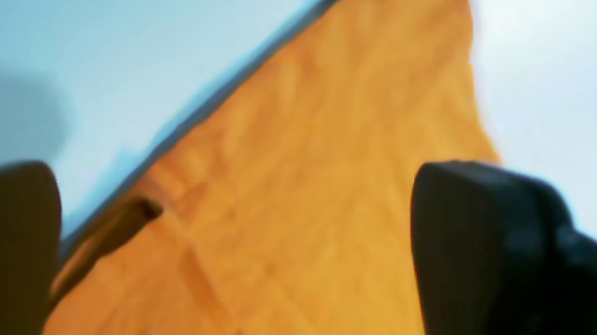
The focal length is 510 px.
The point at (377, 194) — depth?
28.6 centimetres

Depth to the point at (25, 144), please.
17.6 centimetres

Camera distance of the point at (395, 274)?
30.3 centimetres

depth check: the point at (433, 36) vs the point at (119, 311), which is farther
The point at (433, 36)

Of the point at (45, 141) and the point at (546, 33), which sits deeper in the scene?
The point at (546, 33)

